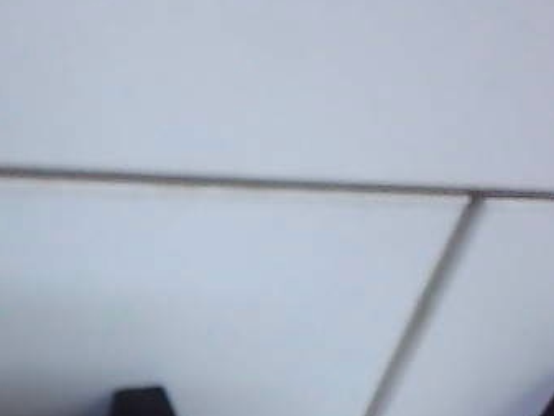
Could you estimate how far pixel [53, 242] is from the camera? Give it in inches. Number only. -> 3.0
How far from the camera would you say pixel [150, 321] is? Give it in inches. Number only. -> 3.4
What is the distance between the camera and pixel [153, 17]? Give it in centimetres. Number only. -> 7.1
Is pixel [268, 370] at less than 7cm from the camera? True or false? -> false
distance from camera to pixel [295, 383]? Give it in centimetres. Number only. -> 10.3
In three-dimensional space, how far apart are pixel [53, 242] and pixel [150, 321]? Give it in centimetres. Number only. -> 1.7
